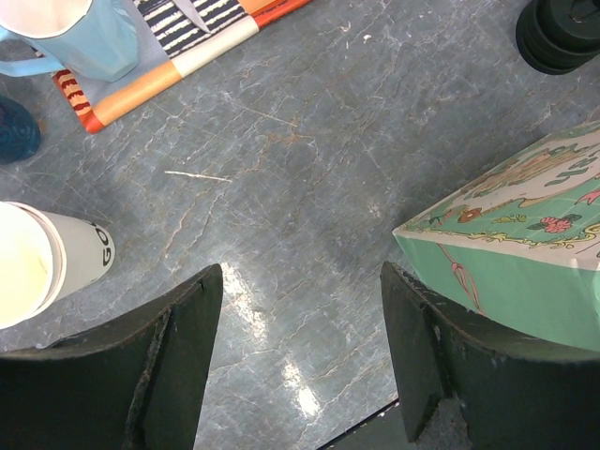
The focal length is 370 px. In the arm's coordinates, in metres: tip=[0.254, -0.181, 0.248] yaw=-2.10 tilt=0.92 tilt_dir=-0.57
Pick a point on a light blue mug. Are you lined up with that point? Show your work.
Light blue mug: at (92, 39)
Where the gripper would land, going straight down: (293, 253)
Offset right in the picture ≈ -0.159 m
Offset up in the picture ≈ 0.172 m
Picture right, in the arm's axes = (cos(yaw), sin(yaw)) = (cos(-2.10), sin(-2.10)) = (-0.505, -0.863)
Picture up, in the arm's axes = (-sin(yaw), cos(yaw)) = (0.863, -0.505)
Move = offset right × picture right + offset up × picture up = -0.159 × (-0.505, -0.863) + 0.172 × (0.863, -0.505) = (0.229, 0.050) m
New position = tip + move = (0.254, -0.181) + (0.229, 0.050) = (0.483, -0.131) m
Length of the move = √(0.229² + 0.050²) = 0.234 m
Lined up (within 0.02 m)? 0.234 ≥ 0.02, so no
